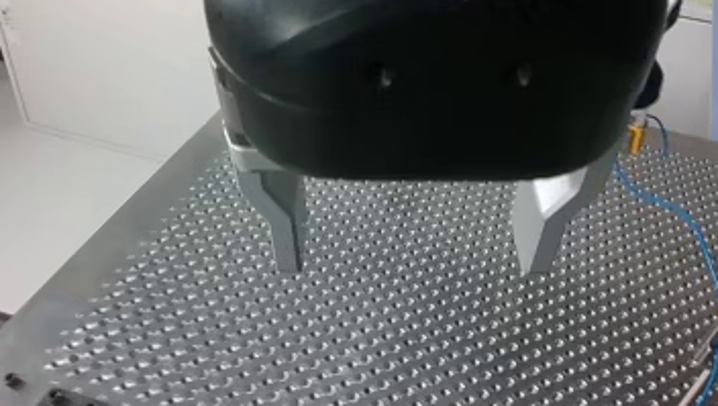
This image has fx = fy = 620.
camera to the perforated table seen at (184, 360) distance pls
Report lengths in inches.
Approx. 19.9 inches.
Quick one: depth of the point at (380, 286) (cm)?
Approx. 59.4 centimetres.
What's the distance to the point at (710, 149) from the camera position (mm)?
Approx. 874 millimetres.
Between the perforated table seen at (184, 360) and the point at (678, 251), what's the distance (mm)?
Approx. 532 millimetres.
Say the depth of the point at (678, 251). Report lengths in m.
Approx. 0.683 metres.
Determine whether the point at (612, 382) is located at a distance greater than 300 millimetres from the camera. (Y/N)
Y.
